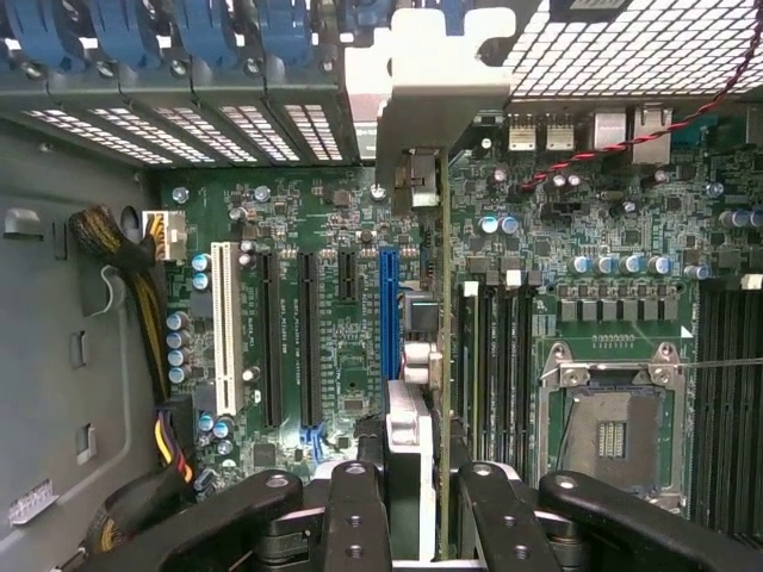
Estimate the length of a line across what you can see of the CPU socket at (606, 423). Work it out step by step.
Real size ≈ 7.7 cm
Endpoints: (538, 421), (683, 427)
Size in pixels = √((683 - 538)² + (427 - 421)²) = 145 px
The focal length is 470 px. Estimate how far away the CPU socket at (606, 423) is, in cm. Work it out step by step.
Distance = focal length × real size / size in pixels = 470 × 7.7 / 145 = 25.0 cm
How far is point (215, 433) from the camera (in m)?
0.239
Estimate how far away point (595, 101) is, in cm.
20.2
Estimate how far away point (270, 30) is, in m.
0.115
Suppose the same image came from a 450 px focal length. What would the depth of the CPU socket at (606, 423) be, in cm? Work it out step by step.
Distance = focal length × real size / size in pixels = 450 × 7.7 / 145 = 23.9 cm
